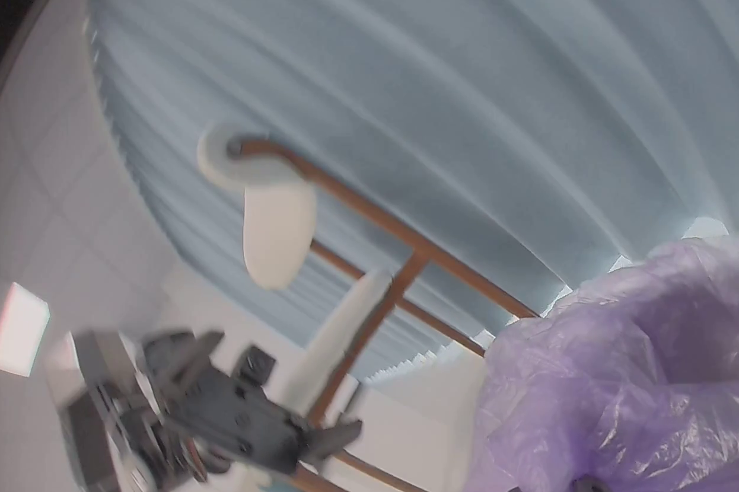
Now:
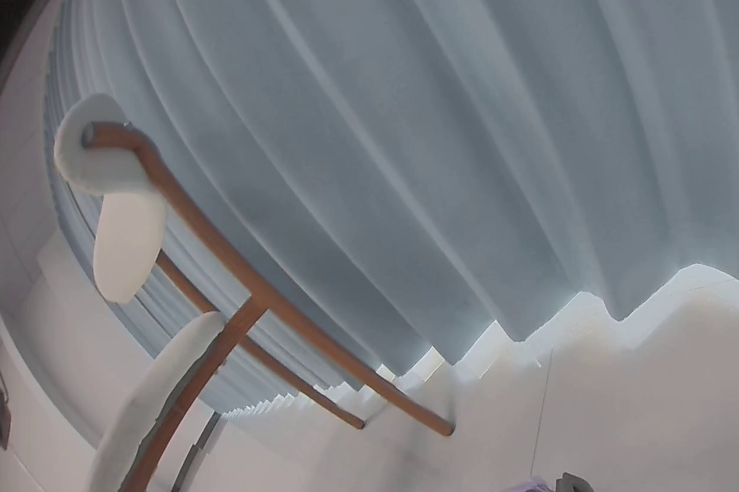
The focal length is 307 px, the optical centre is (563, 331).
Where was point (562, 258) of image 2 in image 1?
[678, 186]
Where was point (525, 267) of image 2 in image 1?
[646, 199]
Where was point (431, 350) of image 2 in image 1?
[565, 289]
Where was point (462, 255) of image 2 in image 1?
[589, 194]
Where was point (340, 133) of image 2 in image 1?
[460, 110]
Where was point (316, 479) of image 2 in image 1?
[466, 416]
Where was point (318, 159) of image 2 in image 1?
[446, 135]
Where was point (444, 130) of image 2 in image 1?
[555, 88]
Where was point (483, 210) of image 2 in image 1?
[601, 151]
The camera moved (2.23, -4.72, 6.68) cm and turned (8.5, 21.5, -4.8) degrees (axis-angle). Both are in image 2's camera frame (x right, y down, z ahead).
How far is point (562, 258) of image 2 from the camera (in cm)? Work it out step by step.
Match in image 1: (678, 186)
Lens distortion: too large to triangulate
Depth ≈ 53.4 cm
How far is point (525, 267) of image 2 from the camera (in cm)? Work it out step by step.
Match in image 1: (646, 199)
Lens distortion: too large to triangulate
Depth ≈ 51.5 cm
